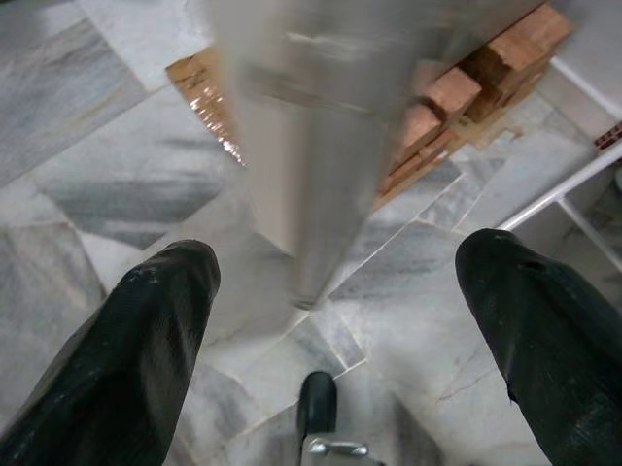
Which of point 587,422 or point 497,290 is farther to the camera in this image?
point 497,290

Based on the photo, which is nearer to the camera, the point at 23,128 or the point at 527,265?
the point at 527,265

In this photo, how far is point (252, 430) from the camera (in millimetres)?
661

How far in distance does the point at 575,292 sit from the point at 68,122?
102.1 centimetres

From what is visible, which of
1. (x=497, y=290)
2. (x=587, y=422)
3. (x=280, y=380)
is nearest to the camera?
(x=587, y=422)

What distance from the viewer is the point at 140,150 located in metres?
0.843

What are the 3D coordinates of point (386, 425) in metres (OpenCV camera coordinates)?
(0.124, 0.331, 0.677)

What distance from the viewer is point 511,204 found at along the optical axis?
32.90 inches

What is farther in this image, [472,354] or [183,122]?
[183,122]

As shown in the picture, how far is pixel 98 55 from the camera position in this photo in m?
0.926

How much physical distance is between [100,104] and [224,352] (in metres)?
0.622

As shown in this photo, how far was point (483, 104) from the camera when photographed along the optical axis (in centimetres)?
84.4

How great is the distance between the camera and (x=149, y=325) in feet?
0.215

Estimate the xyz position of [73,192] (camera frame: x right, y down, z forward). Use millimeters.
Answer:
(-492, -82, 806)

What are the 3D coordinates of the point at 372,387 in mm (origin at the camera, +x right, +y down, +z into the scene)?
(103, 272, 694)

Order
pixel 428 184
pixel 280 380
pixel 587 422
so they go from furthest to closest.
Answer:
pixel 428 184 → pixel 280 380 → pixel 587 422

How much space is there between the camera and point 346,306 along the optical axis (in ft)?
2.413

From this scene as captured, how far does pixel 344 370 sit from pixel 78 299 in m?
0.496

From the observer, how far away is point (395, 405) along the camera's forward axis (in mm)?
688

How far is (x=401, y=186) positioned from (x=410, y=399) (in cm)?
41.0

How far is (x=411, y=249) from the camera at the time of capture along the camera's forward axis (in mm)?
783

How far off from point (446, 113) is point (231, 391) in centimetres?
60.8

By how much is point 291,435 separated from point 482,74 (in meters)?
0.768
